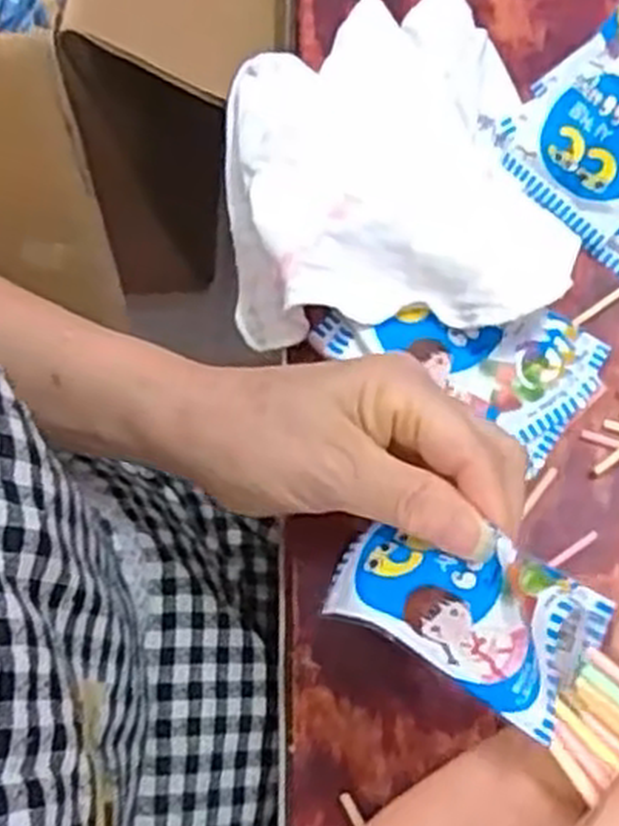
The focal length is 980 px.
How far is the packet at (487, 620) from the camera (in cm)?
30.2
